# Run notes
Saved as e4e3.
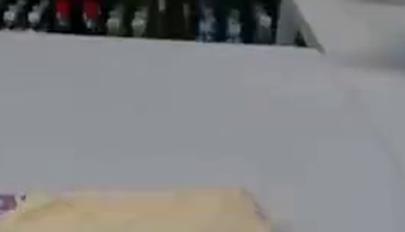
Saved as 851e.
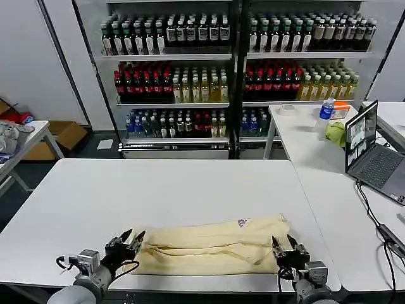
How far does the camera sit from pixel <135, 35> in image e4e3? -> roughly 56.0 inches
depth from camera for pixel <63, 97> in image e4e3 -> roughly 19.0 inches
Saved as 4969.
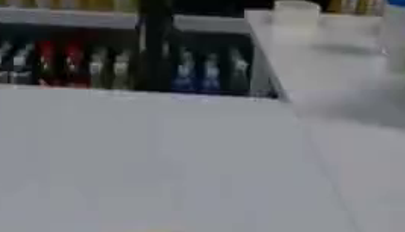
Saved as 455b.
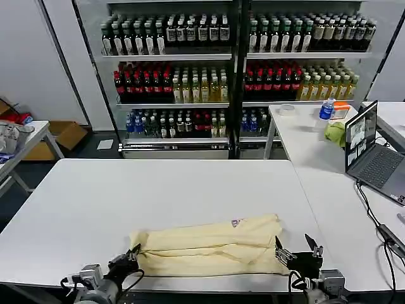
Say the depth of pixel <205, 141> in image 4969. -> roughly 22.3 inches
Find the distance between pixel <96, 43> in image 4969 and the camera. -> roughly 62.8 inches
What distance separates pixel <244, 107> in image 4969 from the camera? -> roughly 26.3 inches
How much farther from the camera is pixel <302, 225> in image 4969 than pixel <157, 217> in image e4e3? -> 4.4 inches
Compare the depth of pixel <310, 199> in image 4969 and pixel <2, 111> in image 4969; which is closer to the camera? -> pixel <310, 199> in image 4969
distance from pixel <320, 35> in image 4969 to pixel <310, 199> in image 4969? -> roughly 26.4 inches
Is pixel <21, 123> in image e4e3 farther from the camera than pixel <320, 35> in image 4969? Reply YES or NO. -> NO
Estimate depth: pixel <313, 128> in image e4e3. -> roughly 18.2 inches
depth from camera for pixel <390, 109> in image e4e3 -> roughly 20.1 inches
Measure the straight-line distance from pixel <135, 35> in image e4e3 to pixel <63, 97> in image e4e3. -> roughly 37.9 inches
